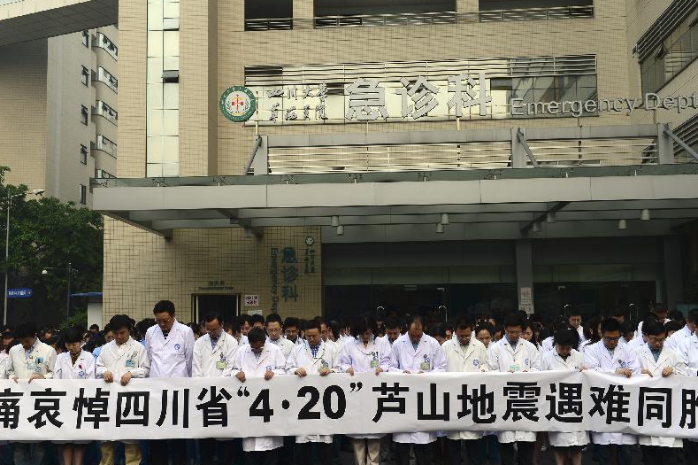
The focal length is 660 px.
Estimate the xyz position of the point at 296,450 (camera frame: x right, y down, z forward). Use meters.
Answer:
(-0.68, 2.83, 8.55)

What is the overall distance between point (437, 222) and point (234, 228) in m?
5.84

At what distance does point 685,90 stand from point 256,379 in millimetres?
15857

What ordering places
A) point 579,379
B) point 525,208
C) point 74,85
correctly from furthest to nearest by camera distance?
1. point 74,85
2. point 525,208
3. point 579,379

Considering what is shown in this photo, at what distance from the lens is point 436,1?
22.5 meters

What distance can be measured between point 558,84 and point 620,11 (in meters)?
3.09

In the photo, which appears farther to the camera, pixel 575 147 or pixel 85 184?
pixel 85 184

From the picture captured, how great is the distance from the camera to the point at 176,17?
66.0ft

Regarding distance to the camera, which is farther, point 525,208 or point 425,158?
point 425,158

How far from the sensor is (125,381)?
7.47 metres

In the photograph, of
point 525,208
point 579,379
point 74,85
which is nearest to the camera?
point 579,379

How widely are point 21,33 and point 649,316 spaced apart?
3453 centimetres

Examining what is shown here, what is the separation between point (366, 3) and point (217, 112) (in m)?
6.50

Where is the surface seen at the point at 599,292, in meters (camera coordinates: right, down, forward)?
(7.53, 1.81, 20.09)

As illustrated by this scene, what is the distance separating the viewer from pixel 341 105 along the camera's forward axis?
69.0ft

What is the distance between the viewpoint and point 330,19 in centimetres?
2202

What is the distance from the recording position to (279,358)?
778 centimetres

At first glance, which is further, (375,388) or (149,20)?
(149,20)

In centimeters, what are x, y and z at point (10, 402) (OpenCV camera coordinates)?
(-395, 198, 759)

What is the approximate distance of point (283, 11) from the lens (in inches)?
897

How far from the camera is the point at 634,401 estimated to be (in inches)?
296

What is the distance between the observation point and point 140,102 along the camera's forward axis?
1983cm

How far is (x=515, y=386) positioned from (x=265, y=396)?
113 inches
